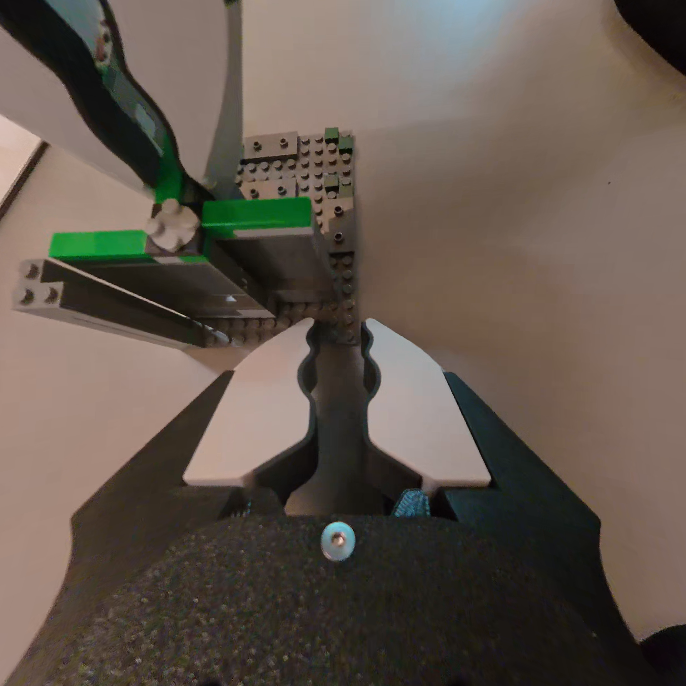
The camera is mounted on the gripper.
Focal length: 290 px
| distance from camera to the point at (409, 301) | 0.149m. |
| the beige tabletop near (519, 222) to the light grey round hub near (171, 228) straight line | 0.160m. |
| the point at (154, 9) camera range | 0.054m. |
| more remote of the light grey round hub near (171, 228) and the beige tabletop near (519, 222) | The beige tabletop. |
